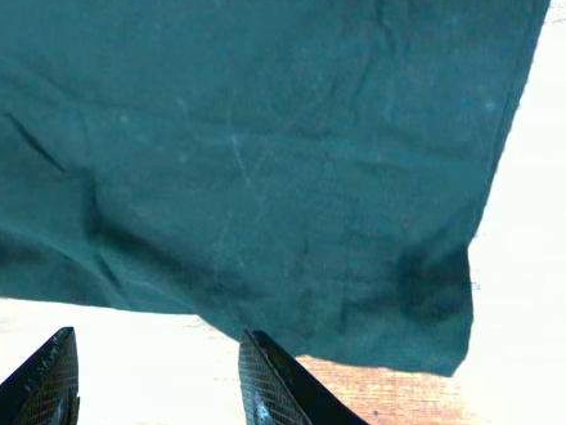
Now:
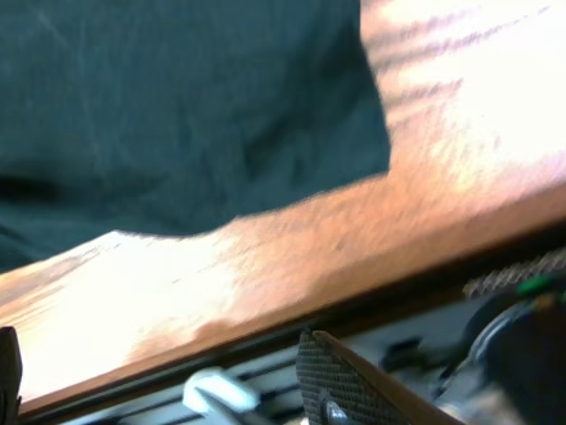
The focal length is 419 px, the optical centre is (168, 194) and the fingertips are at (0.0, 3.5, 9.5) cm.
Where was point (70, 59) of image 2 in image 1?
[239, 177]
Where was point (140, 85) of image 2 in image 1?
[282, 218]
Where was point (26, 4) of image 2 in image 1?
[226, 123]
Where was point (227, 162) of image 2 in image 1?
[324, 307]
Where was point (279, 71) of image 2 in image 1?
[394, 257]
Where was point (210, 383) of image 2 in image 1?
out of view
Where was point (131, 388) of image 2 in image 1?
out of view
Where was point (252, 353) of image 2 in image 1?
out of view
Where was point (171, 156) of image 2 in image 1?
[278, 281]
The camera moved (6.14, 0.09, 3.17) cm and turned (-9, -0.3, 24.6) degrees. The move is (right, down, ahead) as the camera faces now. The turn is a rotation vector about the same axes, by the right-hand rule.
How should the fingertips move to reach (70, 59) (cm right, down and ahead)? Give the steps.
Same point in image 1: (239, 177)
Lens distortion: small
Corrected for the turn = (239, 177) rotated by (9, 0.3, -24.6) degrees = (215, 83)
Disparity in x = 215 - 70 = 145 px
Pixels from centre = 215 - 168 = 47 px
Depth = (focal length × move right - pixels from centre × move ahead) / disparity = (419 × 6.14 - 47 × 3.17) / 145 = (2572.66 - 148.99) / 145 = 2423.67 / 145 = 16.7 cm
Right of the camera = (x - centre x) × depth / focal length = (70 - 168) × 16.7 / 419 = -3.9 cm
Down from the camera = (y - centre y) × depth / focal length = (59 - 194) × 16.7 / 419 = -5.4 cm
From the fingertips = (right, down, depth) - fingertips = (-3.9, -5.4, 16.7) - (0.0, 3.5, 9.5) = (-3.9, -8.9, 7.2) cm
Would closing now pinch that exact spot? no
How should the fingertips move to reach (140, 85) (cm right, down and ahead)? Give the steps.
Same point in image 1: (282, 218)
Lens distortion: small
Corrected for the turn = (282, 218) rotated by (9, 0.3, -24.6) degrees = (271, 103)
Disparity in x = 271 - 140 = 131 px
Pixels from centre = 271 - 168 = 103 px
Depth = (focal length × move right - pixels from centre × move ahead) / disparity = (419 × 6.14 - 103 × 3.17) / 131 = (2572.66 - 326.51) / 131 = 2246.15 / 131 = 17.1 cm
Right of the camera = (x - centre x) × depth / focal length = (140 - 168) × 17.1 / 419 = -1.1 cm
Down from the camera = (y - centre y) × depth / focal length = (85 - 194) × 17.1 / 419 = -4.4 cm
From the fingertips = (right, down, depth) - fingertips = (-1.1, -4.4, 17.1) - (0.0, 3.5, 9.5) = (-1.1, -7.9, 7.6) cm
Would closing now pinch that exact spot? no
